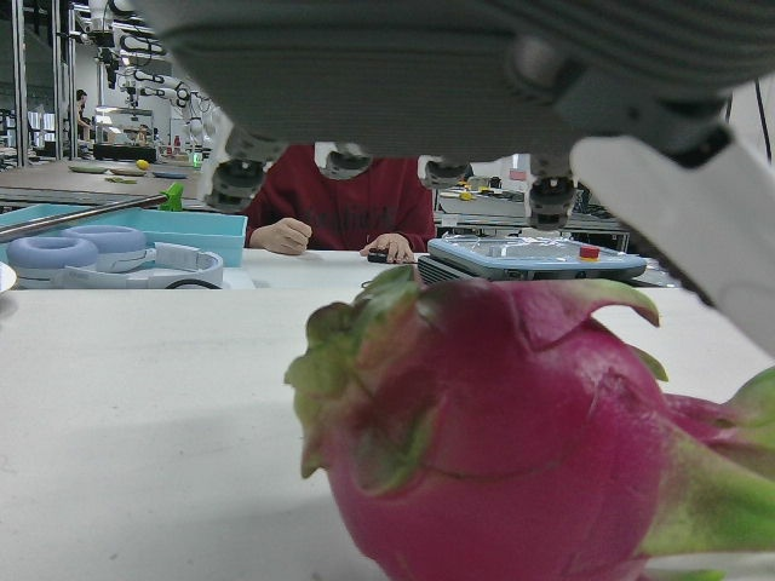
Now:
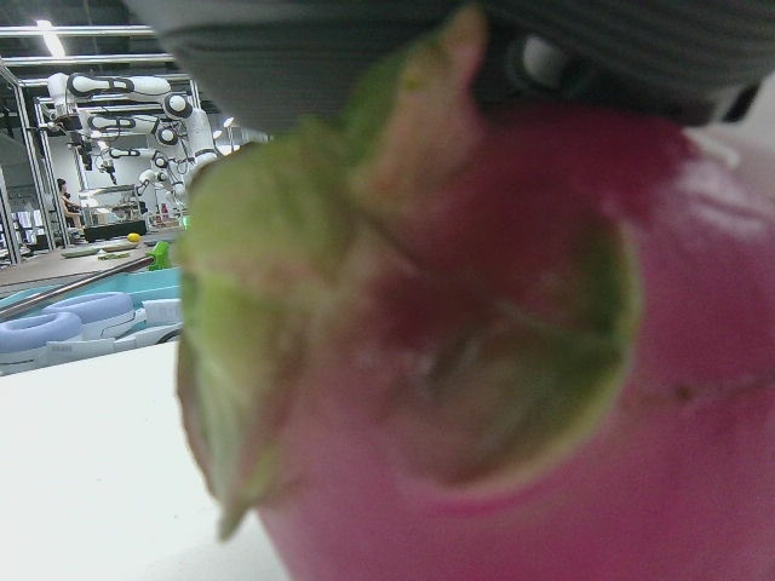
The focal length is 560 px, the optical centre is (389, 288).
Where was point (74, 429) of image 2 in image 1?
[91, 356]
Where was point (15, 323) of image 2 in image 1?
[35, 241]
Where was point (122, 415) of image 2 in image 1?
[135, 353]
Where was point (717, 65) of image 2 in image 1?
on the gripper
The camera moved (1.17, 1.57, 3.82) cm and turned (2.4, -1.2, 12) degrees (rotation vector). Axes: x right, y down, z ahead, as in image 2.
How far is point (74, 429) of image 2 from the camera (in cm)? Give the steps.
In image 1: (91, 356)
Lens distortion: small
Corrected for the turn = (91, 356) rotated by (-2.4, 1.2, -12) degrees = (126, 438)
Disparity in x = 126 - 74 = 52 px
Pixels from centre = 126 - 389 = -263 px
Depth = (focal length · move right - pixels from centre · move ahead) / disparity = (560 · 1.17 - (-263) · 3.82) / 52 = (655.2 - (-1004.66)) / 52 = 1659.86 / 52 = 31.9 cm
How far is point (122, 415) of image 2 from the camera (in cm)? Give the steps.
In image 1: (135, 353)
Lens distortion: small
Corrected for the turn = (135, 353) rotated by (-2.4, 1.2, -12) degrees = (168, 426)
Disparity in x = 168 - 122 = 46 px
Pixels from centre = 168 - 389 = -221 px
Depth = (focal length · move right - pixels from centre · move ahead) / disparity = (560 · 1.17 - (-221) · 3.82) / 46 = (655.2 - (-844.22)) / 46 = 1499.42 / 46 = 32.6 cm
